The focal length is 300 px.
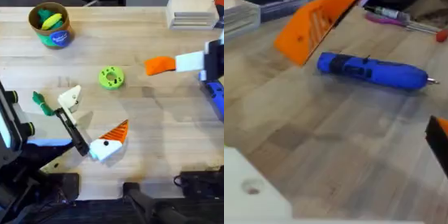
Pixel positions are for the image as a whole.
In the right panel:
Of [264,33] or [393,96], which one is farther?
[264,33]

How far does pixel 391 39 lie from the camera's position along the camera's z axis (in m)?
0.787

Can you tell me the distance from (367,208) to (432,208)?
0.079 meters

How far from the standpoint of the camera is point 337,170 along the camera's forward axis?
0.386 m

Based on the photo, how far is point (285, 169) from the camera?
0.368 m

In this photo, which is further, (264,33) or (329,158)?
(264,33)

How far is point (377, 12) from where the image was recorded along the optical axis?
89.9 centimetres

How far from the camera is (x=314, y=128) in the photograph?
0.446 meters

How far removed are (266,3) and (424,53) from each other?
0.411m

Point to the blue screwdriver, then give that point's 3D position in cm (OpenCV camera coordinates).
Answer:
(374, 70), at (6.9, -7.7, 56.0)

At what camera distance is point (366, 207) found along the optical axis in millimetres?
350

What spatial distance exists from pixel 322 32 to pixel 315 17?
17 mm

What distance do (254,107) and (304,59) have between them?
191mm

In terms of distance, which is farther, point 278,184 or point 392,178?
point 392,178

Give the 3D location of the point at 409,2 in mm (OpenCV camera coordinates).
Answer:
(356, -540, 1544)

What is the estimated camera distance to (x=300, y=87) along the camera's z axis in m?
0.532

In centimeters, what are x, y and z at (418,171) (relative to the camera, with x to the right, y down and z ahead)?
(10.8, 8.0, 41.4)

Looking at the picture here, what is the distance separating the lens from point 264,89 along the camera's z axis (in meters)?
0.504
